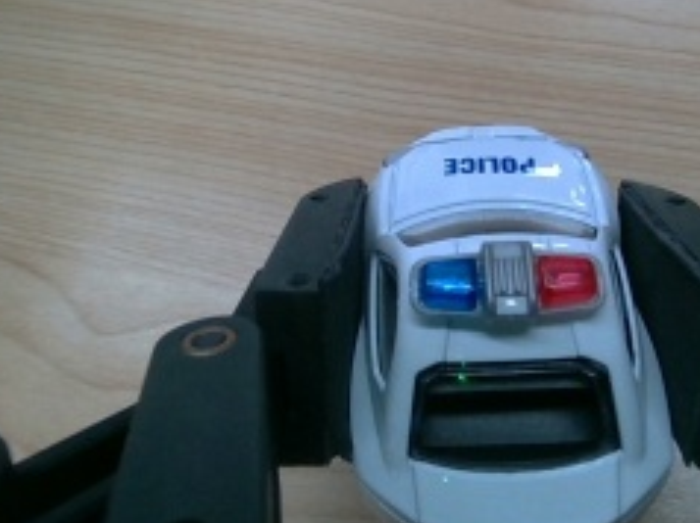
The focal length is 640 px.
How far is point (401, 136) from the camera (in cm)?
15.4
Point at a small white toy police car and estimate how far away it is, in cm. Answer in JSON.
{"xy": [513, 430], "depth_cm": 7.3}
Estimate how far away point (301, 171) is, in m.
0.15
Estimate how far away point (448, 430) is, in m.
0.07
